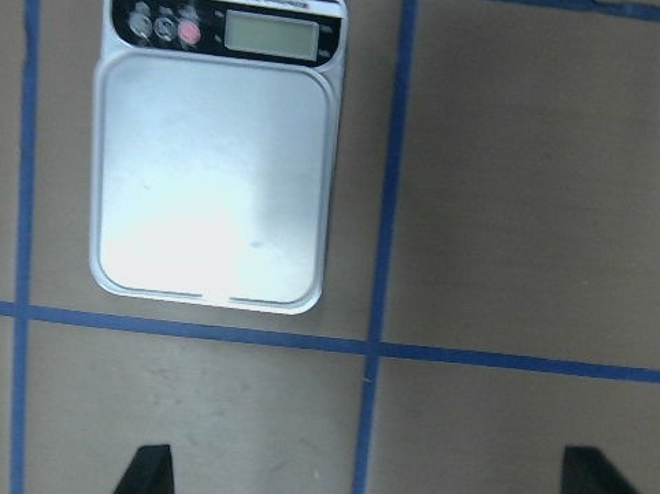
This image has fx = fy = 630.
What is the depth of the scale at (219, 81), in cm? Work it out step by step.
True span ≈ 14.2 cm
Opposite edges: (94, 123), (334, 148)
Span in the image = √((334 - 94)² + (148 - 123)²) = 241 px
Distance from the camera = focal length × true span / span in the image = 630 × 14.2 / 241 = 37.1 cm
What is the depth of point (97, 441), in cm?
43.3
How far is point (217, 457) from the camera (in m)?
0.438
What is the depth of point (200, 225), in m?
0.384
